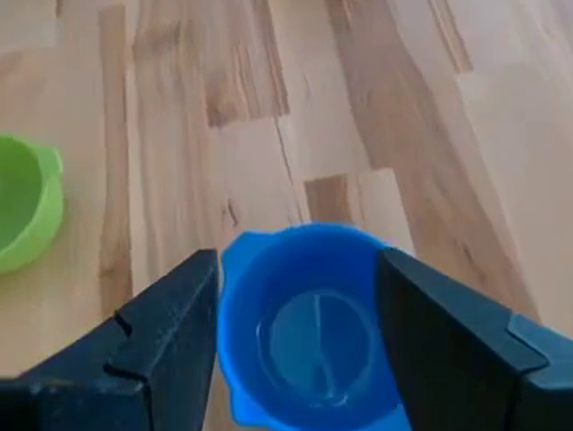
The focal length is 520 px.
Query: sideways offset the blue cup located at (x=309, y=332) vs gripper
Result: right by 0.014m
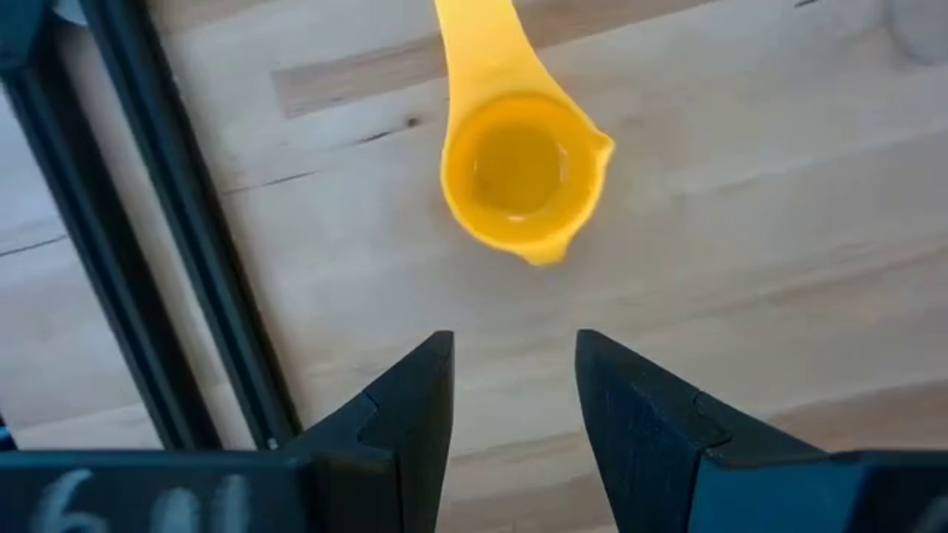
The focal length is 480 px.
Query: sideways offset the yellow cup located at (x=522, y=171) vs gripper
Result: right by 0.013m
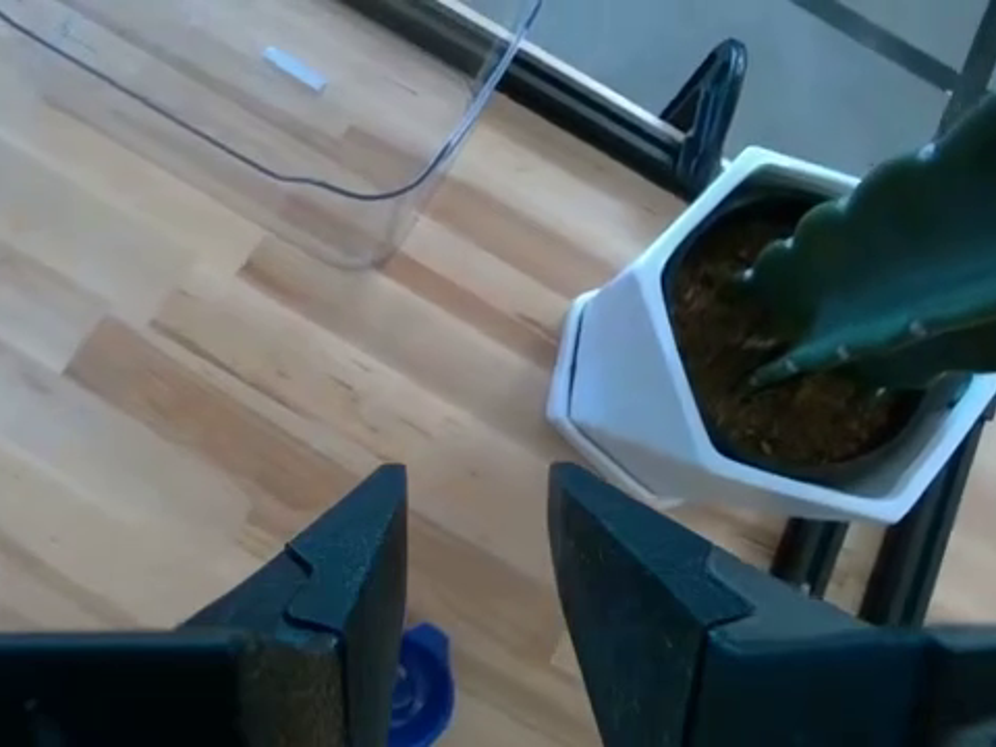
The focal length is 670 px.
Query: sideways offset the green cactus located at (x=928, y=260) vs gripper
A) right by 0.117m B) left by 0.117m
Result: A
